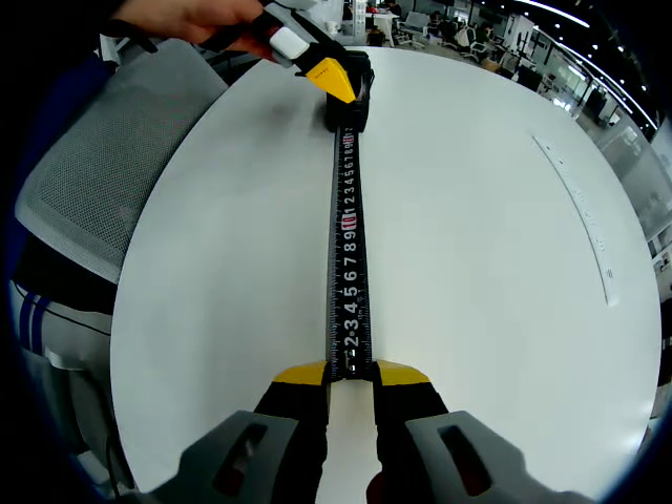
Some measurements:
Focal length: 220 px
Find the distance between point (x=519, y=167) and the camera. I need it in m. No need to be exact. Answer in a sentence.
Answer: Point (x=519, y=167) has a depth from the camera of 0.20 metres.
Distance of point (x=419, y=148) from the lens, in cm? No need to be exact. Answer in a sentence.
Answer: In this image, the depth of point (x=419, y=148) is roughly 20 centimetres.
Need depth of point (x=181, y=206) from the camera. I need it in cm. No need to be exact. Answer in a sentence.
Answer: In camera coordinates, point (x=181, y=206) has a depth of 18 centimetres.
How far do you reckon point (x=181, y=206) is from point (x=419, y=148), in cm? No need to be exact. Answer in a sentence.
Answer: The distance from point (x=181, y=206) to point (x=419, y=148) is 26 centimetres.
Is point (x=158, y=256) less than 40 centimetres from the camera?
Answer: yes
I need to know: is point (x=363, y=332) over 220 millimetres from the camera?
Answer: no
